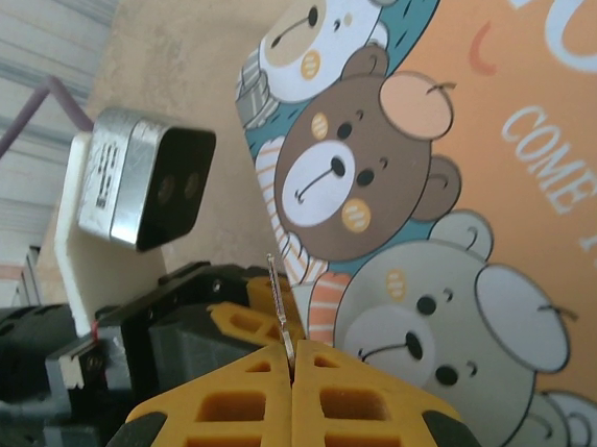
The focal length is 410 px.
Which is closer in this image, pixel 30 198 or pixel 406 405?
pixel 406 405

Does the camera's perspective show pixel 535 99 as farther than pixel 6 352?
No

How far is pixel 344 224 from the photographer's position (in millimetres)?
104

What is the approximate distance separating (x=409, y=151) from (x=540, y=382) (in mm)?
52

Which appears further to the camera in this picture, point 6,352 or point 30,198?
point 30,198

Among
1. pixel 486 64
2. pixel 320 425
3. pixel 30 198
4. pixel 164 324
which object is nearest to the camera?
pixel 320 425

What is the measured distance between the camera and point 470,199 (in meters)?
0.081

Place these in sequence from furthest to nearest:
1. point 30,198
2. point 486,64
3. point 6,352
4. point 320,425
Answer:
point 30,198 > point 6,352 > point 486,64 > point 320,425

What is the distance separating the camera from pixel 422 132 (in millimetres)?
92

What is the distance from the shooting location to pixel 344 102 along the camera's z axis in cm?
10.9

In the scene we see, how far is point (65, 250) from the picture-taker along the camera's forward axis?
0.122 metres

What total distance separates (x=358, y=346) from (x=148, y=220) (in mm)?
69

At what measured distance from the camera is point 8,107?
0.539 m

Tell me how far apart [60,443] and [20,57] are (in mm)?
578

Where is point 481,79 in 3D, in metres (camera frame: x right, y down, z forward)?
(0.037, -0.029, 0.082)

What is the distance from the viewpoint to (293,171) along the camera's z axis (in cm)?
11.9

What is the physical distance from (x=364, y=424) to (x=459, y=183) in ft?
0.162

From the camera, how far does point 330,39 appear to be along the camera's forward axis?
11.6cm

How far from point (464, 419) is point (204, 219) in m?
0.232

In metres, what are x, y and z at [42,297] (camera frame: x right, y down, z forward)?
(-0.341, 0.098, 0.539)

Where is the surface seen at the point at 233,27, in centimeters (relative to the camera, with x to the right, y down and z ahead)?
(-4.8, -14.4, 29.7)

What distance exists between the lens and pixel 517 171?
0.249 ft

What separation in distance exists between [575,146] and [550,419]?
1.82 inches
